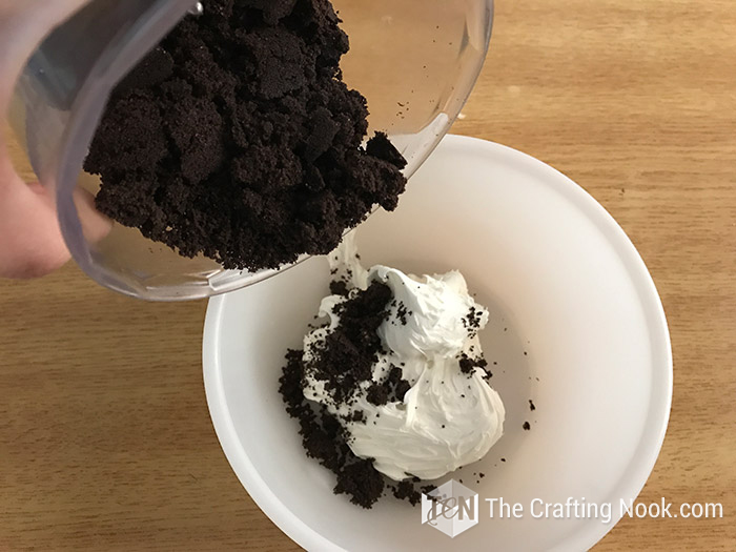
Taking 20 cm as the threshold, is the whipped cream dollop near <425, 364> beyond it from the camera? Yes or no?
yes

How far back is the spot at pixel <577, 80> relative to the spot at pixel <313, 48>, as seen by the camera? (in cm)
12.6

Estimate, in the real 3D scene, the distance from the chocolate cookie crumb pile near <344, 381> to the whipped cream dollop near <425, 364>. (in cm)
4.0

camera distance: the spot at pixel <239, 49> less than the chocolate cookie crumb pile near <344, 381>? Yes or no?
yes

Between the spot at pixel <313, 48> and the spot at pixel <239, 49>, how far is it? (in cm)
2.9

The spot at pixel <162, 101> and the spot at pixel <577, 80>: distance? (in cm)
24.0

